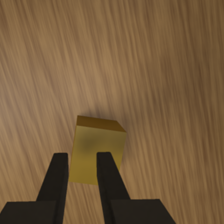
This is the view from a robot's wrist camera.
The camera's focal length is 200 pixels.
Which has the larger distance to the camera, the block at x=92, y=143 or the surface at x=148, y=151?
The surface at x=148, y=151.

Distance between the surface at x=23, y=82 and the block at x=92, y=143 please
10.8 cm.

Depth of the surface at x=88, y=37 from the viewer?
21.5 cm.

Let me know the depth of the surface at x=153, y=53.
23.1 cm.

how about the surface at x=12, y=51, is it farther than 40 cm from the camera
No.

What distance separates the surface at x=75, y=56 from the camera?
21.6 cm.

